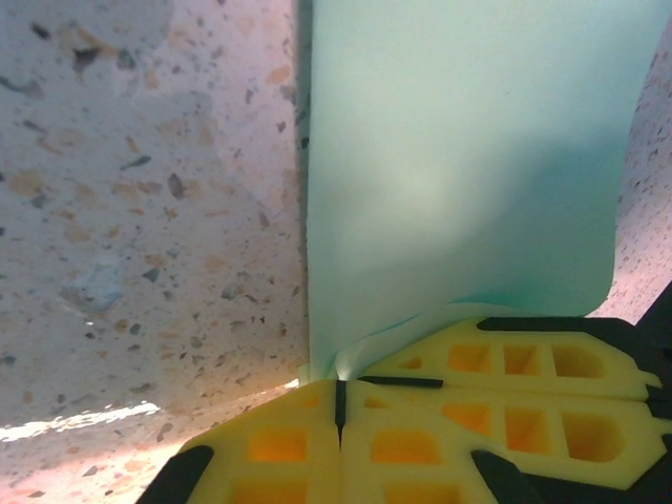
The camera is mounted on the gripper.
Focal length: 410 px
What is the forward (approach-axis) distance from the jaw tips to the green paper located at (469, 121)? 1.8 cm
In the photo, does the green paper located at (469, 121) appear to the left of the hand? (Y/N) N
